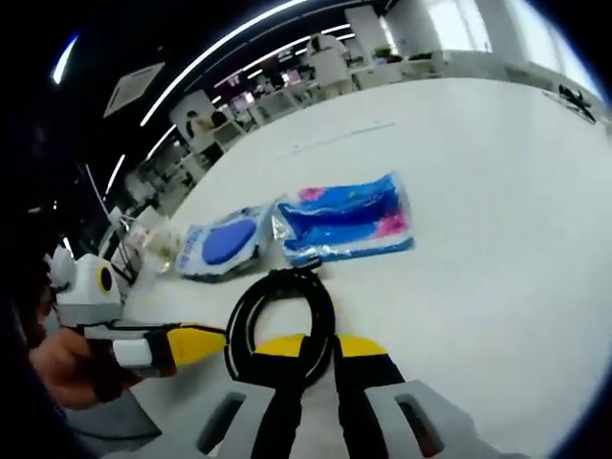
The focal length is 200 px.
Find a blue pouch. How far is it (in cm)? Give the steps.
Location: (345, 222)
Opposite edges: (273, 232), (409, 209)
Size in the image = sqrt((409 - 273)**2 + (232 - 209)**2) = 138 px
True size ~ 14.4 cm
Depth = focal length * true size / size in the image = 200 * 14.4 / 138 = 20.9 cm
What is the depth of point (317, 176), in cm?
31.1
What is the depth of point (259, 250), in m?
0.212
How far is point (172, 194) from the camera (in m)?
3.727
